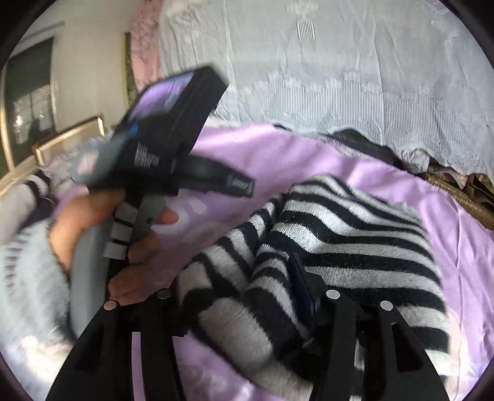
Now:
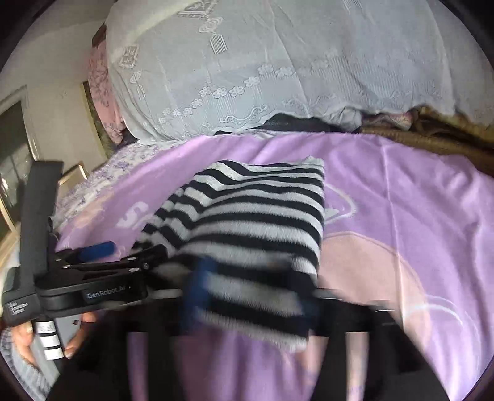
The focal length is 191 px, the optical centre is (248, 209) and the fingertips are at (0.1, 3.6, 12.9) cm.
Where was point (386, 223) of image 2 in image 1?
[458, 293]
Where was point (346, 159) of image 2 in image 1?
[432, 215]
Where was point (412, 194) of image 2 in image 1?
[471, 267]
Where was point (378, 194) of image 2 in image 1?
[451, 260]
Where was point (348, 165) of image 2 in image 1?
[433, 223]
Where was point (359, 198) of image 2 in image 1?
[441, 261]
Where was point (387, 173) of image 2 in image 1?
[459, 241]
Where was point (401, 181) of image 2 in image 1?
[467, 252]
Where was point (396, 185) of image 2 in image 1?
[463, 255]
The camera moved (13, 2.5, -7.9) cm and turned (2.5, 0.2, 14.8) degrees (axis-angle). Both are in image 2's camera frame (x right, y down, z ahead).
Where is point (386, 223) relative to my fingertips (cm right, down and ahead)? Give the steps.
Match in image 1: (458, 293)
Lens distortion: too large to triangulate
Estimated depth ~ 18.1 cm
Right of the camera ~ 16.2 cm
Down from the camera ~ 1.6 cm
Offset = (right, down, depth) - fingertips = (16.2, 1.6, 18.1) - (0.1, 3.6, 12.9) = (16.1, -2.0, 5.2) cm
Between the fingers? no
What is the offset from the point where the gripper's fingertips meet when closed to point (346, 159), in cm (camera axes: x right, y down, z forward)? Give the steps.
Match in image 1: (432, 215)
Lens distortion: too large to triangulate
Estimated depth ~ 28.8 cm
Right of the camera ~ 16.8 cm
Down from the camera ~ -8.5 cm
Offset = (right, down, depth) - fingertips = (16.8, -8.5, 28.8) - (0.1, 3.6, 12.9) = (16.7, -12.1, 15.9) cm
Between the fingers? no
